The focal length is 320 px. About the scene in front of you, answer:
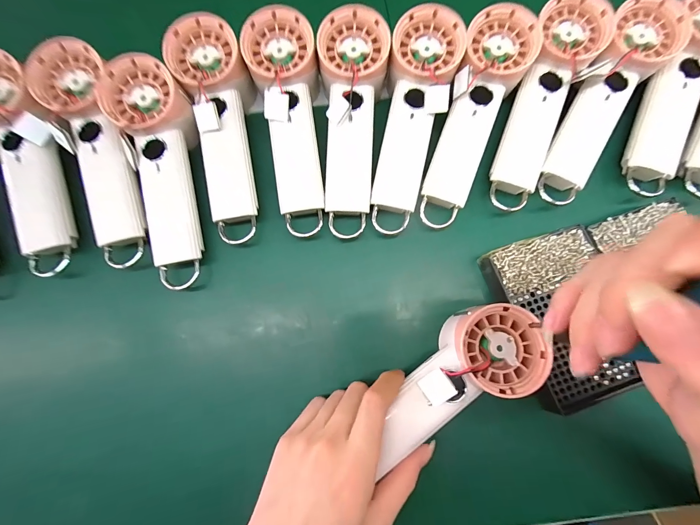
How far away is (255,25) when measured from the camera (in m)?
0.275

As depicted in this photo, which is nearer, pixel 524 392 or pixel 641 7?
pixel 524 392

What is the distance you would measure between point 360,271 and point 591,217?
0.219 meters

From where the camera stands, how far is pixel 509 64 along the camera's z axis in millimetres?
277

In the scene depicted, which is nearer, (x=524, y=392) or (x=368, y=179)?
(x=524, y=392)

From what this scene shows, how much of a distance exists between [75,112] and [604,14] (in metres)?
0.465

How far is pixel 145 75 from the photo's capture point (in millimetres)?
276

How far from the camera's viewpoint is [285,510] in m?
0.186

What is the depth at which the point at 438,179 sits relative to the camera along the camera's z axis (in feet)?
0.950

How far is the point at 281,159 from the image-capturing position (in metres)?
0.287

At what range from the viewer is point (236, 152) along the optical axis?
282mm

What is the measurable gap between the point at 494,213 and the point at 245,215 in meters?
0.229

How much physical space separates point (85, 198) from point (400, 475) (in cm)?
33.8

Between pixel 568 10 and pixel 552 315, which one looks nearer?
pixel 552 315

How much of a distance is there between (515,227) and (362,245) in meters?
0.144

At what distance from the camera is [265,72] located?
273mm

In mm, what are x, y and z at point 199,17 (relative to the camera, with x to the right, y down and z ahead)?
(-130, -213, 274)

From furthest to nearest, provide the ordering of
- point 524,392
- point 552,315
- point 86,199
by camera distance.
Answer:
1. point 86,199
2. point 524,392
3. point 552,315

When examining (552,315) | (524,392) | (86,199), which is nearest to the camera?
(552,315)

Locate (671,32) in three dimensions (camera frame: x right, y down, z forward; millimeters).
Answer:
(281, -201, 275)

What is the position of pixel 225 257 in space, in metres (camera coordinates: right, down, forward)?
(-0.115, -0.005, 0.294)

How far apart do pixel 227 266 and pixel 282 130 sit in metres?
0.132

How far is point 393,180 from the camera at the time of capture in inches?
11.34
